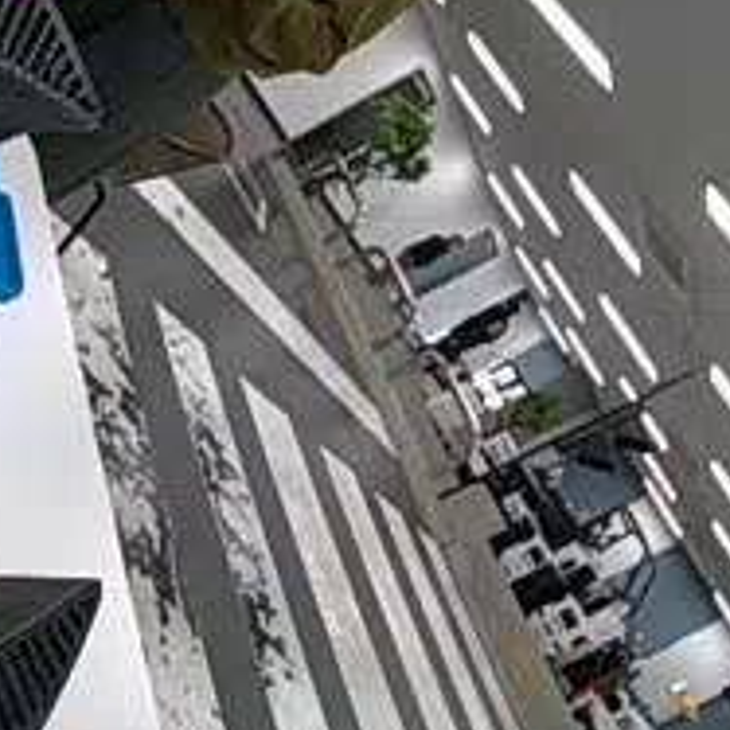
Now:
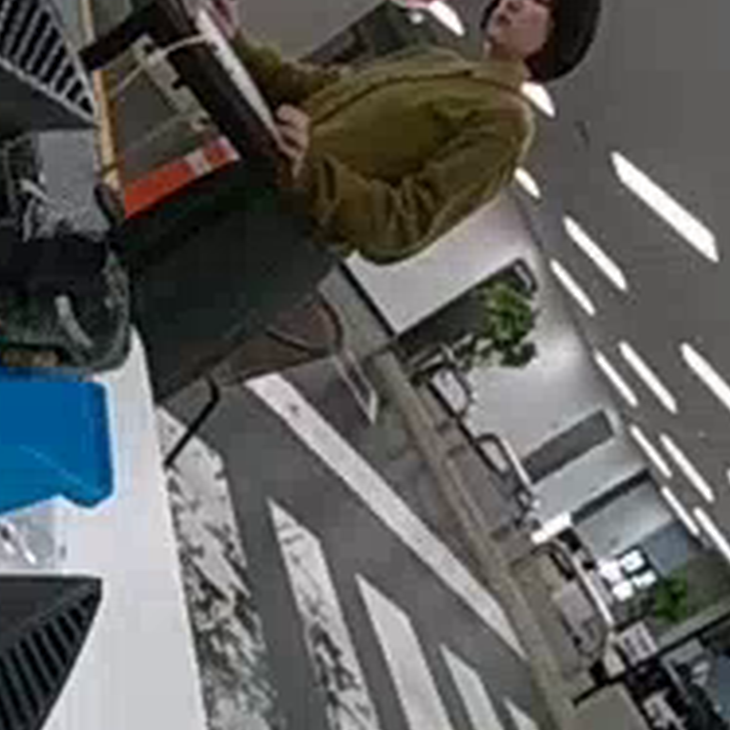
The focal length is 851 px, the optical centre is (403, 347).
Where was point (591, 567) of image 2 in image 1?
[465, 379]
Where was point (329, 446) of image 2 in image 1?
[216, 252]
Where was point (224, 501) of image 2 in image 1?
[109, 301]
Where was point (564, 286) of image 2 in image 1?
[462, 103]
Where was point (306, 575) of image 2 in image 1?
[191, 376]
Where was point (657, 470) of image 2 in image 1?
[536, 290]
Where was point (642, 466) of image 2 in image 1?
[522, 286]
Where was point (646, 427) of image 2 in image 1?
[530, 249]
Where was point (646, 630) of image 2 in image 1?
[510, 438]
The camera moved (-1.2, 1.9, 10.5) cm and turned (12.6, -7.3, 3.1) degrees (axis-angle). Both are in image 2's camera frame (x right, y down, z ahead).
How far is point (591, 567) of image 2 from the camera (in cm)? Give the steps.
Same point in image 1: (465, 379)
Lens distortion: small
Without the rotation = (465, 379) rotated by (-12.6, 7.3, -3.1) degrees = (587, 567)
Shift in x = 587 - 591 = -4 px, too small to triangulate
Depth ≈ 737.0 cm
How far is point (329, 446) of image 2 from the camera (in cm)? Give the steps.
Same point in image 1: (216, 252)
Lens distortion: small
Without the rotation = (216, 252) rotated by (-12.6, 7.3, -3.1) degrees = (328, 447)
Shift in x = 328 - 329 = -1 px, too small to triangulate
Depth ≈ 492.9 cm
